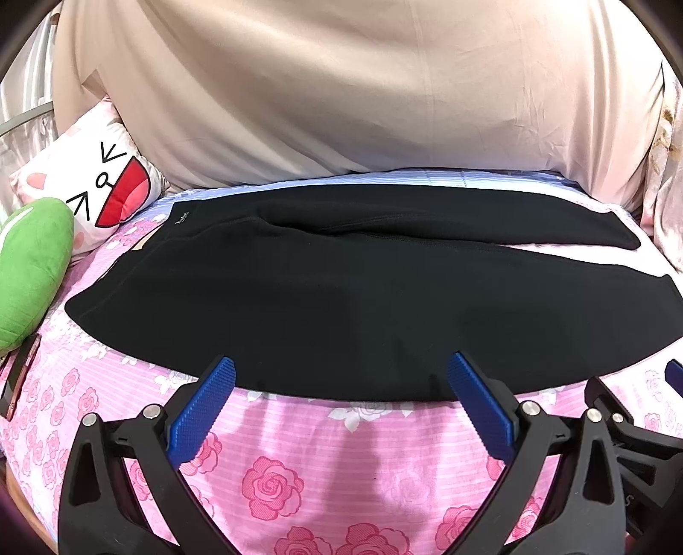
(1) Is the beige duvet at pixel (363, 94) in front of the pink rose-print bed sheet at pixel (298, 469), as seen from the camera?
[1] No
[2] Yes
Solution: [1]
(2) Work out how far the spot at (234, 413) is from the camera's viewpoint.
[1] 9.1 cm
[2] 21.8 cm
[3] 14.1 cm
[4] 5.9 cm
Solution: [3]
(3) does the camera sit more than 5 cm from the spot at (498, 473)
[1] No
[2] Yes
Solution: [2]
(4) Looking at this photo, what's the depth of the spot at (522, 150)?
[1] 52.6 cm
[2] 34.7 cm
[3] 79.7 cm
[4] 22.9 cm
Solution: [2]
